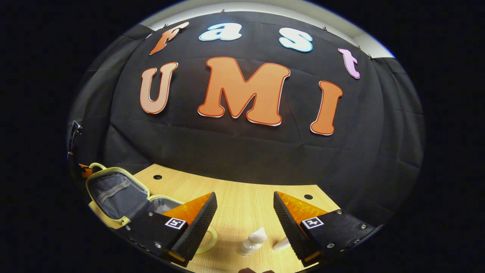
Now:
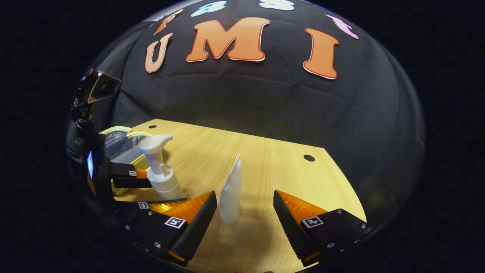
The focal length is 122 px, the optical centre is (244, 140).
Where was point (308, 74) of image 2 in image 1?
[313, 135]
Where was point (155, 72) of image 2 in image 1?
[155, 115]
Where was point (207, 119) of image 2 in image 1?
[218, 173]
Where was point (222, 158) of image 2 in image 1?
[249, 212]
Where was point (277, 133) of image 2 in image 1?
[281, 181]
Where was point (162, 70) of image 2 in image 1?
[165, 115]
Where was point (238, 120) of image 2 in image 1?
[249, 174]
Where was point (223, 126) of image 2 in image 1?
[234, 179]
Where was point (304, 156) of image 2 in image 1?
[304, 196]
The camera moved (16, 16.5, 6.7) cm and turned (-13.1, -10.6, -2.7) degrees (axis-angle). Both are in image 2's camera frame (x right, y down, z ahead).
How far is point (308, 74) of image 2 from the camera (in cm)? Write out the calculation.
Same point in image 1: (313, 135)
Lens distortion: too large to triangulate
Depth ~ 35.0 cm
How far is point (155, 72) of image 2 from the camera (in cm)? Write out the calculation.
Same point in image 1: (155, 115)
Lens distortion: too large to triangulate
Depth ~ 44.2 cm
